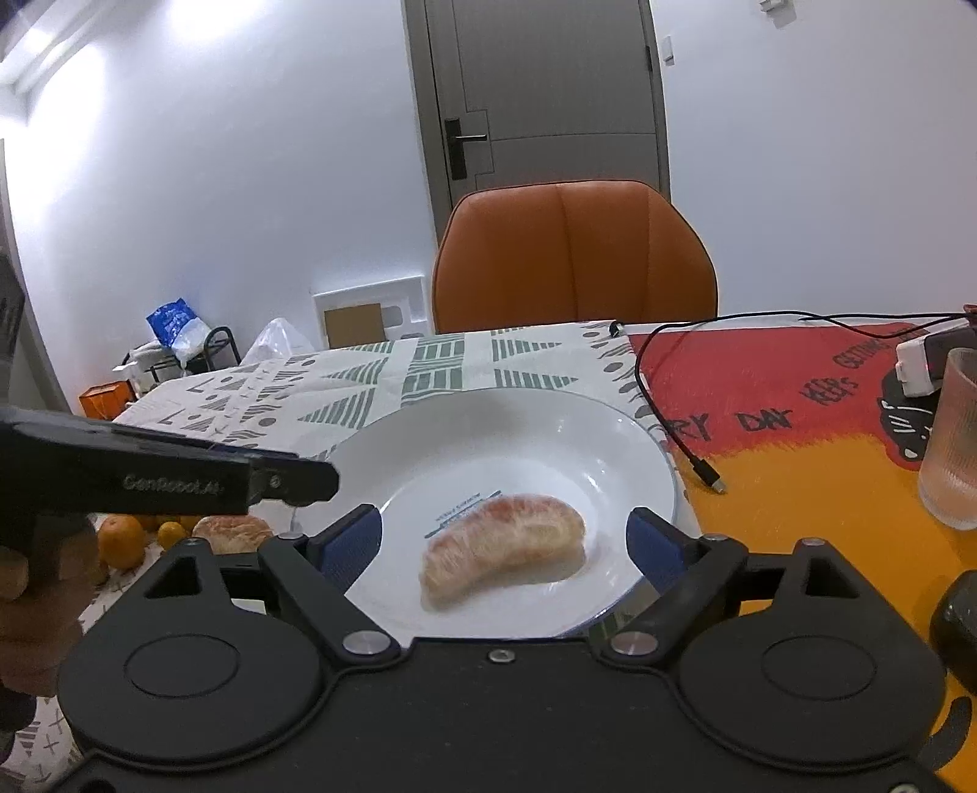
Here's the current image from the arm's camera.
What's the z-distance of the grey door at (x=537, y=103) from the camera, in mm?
1389mm
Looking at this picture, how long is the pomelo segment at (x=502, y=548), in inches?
3.4in
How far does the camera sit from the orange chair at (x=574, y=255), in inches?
30.3in
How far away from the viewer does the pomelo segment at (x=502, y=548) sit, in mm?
225mm
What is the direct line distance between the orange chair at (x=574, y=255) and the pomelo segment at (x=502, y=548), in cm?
65.2cm
